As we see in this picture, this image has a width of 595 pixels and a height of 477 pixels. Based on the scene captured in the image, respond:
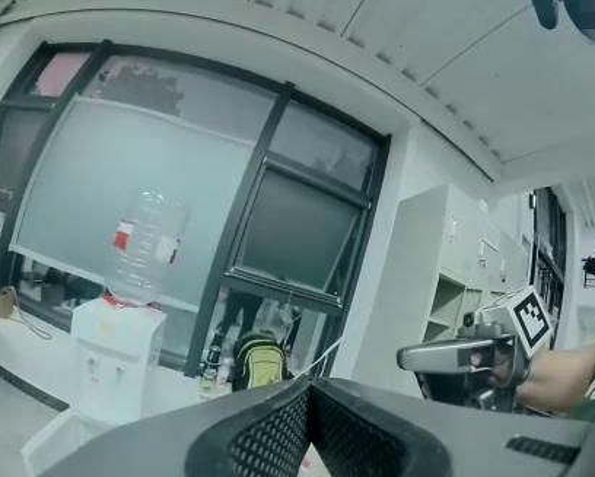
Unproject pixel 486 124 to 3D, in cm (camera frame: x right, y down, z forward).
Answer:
(159.4, -104.9, 148.1)

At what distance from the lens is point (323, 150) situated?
5.766 feet

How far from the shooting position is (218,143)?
1.50 m

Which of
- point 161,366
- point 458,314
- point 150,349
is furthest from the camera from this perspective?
point 161,366

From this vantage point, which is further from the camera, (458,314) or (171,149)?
(171,149)

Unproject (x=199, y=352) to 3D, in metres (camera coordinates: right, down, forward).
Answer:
(-0.626, 0.695, 1.196)

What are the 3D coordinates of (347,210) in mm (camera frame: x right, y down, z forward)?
(392, -223, 1718)

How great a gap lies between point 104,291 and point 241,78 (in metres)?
1.85

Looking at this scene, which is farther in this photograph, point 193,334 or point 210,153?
point 210,153

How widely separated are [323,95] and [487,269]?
1677mm

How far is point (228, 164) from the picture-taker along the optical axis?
149.9 cm

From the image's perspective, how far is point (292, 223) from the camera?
1625mm

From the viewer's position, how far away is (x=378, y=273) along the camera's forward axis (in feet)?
4.31

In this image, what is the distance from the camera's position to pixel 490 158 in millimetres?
1714

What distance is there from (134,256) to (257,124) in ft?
4.30

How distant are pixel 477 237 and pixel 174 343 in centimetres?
198.0

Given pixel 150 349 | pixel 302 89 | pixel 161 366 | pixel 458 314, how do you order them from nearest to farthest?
pixel 150 349, pixel 458 314, pixel 161 366, pixel 302 89

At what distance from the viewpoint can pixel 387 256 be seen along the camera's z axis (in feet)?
4.26

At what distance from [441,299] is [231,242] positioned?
1267 millimetres

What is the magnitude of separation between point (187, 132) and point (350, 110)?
1.25m

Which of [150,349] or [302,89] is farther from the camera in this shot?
[302,89]

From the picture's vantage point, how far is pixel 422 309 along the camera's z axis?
2.926ft

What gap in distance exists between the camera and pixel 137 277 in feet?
2.23
